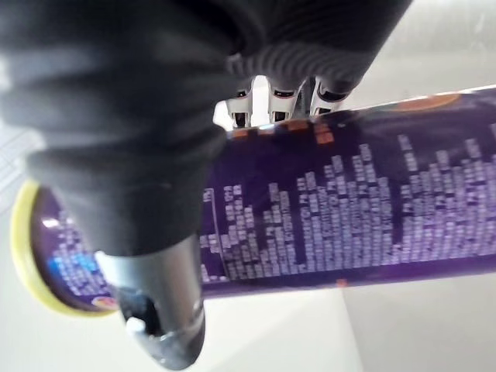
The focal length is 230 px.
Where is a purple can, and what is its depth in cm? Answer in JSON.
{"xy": [377, 194], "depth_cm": 8.0}
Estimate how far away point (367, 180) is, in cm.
8.0
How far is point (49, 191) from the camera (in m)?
0.087
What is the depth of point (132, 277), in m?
0.063
